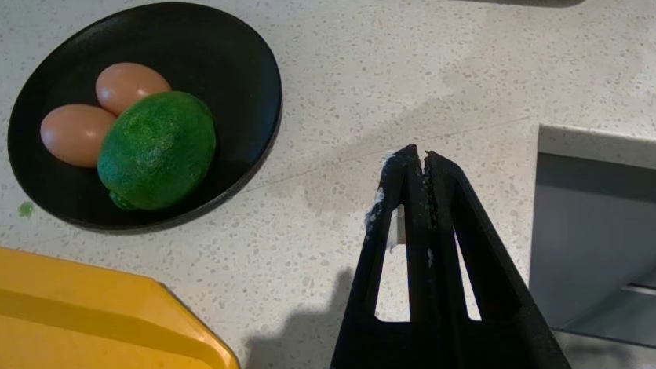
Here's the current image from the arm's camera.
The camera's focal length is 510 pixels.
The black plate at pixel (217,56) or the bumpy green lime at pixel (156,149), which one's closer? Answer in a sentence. The nearer to the camera, of the bumpy green lime at pixel (156,149) and the black plate at pixel (217,56), is the bumpy green lime.
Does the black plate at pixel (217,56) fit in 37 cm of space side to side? yes
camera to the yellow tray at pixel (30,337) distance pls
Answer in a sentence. From where the picture was taken, the yellow tray at pixel (30,337) is about 33.0 cm away.
